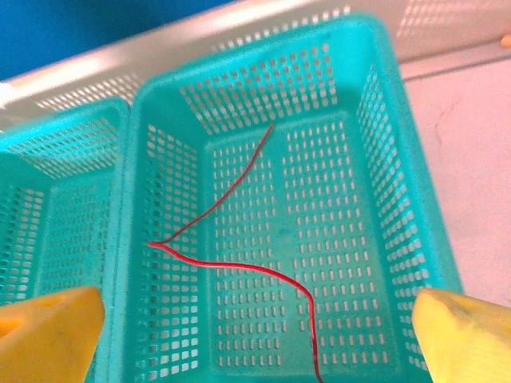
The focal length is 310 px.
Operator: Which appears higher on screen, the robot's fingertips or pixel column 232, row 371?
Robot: the robot's fingertips
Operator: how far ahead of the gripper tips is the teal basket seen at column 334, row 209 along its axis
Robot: 8.8 inches
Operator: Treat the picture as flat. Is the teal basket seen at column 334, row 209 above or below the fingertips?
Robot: above
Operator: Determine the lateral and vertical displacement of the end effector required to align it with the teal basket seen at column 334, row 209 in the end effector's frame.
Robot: right by 3.2 inches, down by 3.8 inches
